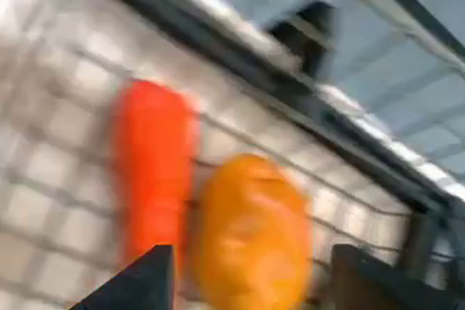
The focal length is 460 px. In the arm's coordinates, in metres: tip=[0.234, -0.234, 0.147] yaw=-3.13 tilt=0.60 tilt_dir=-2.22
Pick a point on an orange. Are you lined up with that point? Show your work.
Orange: pixel (252, 241)
Where the gripper would land if lowered vertically: (128, 252)
Gap right in the image ≈ 0.051 m
Gap up in the image ≈ 0.006 m
Image right, in the arm's axes = (cos(yaw), sin(yaw)) = (cos(-3.13), sin(-3.13)) = (-1.000, -0.012)
Image up, in the arm's axes = (-sin(yaw), cos(yaw)) = (0.012, -1.000)
Move = gap right × image right + gap up × image up = 0.051 × (-1.000, -0.012) + 0.006 × (0.012, -1.000) = (-0.051, -0.007) m
Goal = tip + move = (0.234, -0.234) + (-0.051, -0.007) = (0.183, -0.241) m
Length of the move = √((-0.051)² + (-0.007)²) = 0.051 m
Lined up (within 0.02 m)? 0.051 ≥ 0.02, so no
